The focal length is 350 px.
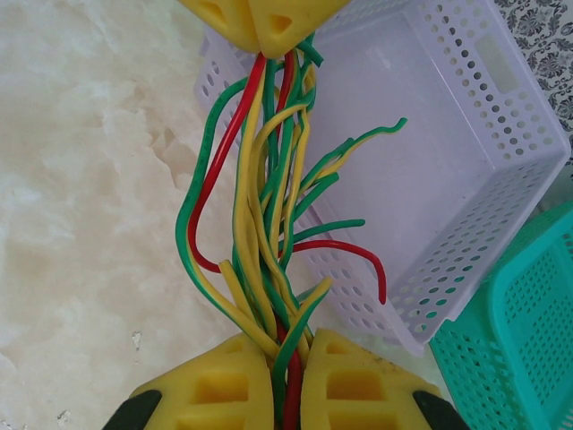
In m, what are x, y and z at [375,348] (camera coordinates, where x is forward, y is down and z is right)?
(0.307, 0.114, 0.078)

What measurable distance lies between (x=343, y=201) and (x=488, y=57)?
0.827 ft

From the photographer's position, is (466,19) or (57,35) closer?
(57,35)

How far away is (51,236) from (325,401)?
0.21m

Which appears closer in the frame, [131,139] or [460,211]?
[131,139]

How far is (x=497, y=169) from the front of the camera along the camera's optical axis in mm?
442

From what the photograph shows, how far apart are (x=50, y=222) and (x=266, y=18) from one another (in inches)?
8.16

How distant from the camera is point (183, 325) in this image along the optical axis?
23.8cm

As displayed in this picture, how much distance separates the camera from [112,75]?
250 mm

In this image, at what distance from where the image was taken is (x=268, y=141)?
96mm

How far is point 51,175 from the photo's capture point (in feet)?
0.72

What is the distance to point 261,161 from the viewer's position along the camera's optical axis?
9.3 cm

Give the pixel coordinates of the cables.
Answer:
(269, 206)

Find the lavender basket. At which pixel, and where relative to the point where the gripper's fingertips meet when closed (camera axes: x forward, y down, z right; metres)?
(501,117), offset (0.320, -0.155, 0.254)

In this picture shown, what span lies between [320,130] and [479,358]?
0.758 feet

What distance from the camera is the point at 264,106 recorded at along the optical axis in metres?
0.10

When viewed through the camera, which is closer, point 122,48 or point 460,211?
point 122,48

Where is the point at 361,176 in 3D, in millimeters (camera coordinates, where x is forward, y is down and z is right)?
(338, -40, 71)

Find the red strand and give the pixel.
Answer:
[360,250]

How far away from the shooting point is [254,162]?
8.9cm
